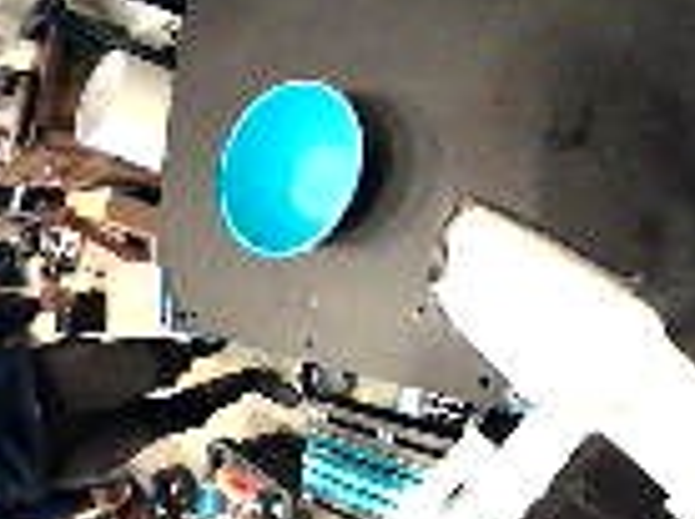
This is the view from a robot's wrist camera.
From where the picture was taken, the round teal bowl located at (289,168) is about 17.7 in away.
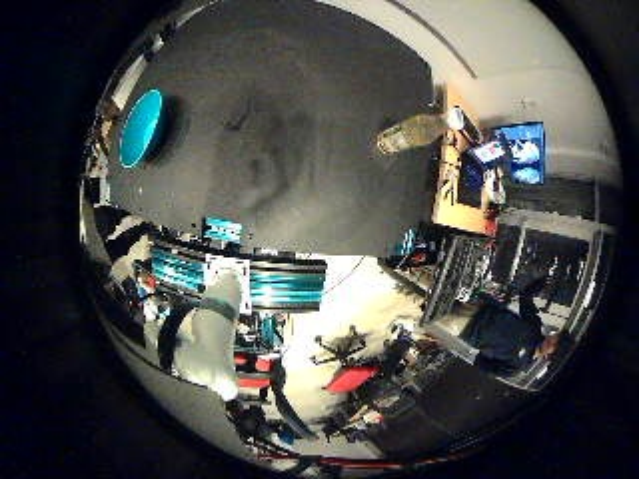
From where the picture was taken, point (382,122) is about 16.2 in away.
